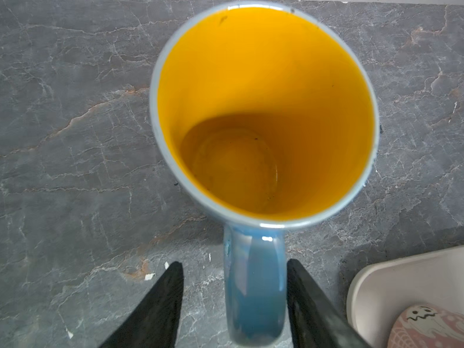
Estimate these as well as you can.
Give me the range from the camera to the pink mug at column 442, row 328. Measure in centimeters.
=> About 13.6 centimetres from the camera.
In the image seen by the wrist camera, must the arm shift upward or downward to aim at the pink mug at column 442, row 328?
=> Shift down.
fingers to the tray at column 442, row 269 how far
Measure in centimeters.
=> roughly 20.5 centimetres
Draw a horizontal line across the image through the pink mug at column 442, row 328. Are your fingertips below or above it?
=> The fingertips appear above the pink mug at column 442, row 328 in the image.
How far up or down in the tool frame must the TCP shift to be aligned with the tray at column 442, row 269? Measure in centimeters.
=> Go 7.1 centimetres down.
